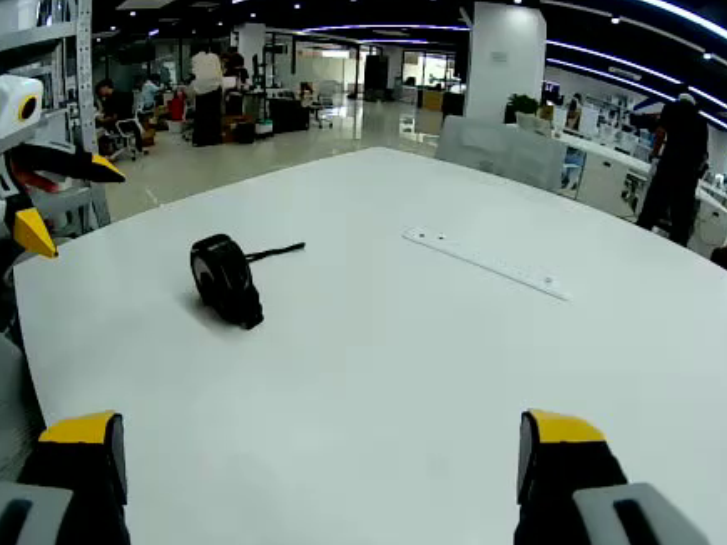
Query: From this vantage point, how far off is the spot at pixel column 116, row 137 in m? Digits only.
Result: 3.50
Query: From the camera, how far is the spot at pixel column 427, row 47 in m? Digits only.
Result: 5.07
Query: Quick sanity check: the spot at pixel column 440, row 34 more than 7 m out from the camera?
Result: No
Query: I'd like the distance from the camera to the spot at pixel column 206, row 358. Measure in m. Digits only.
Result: 0.33
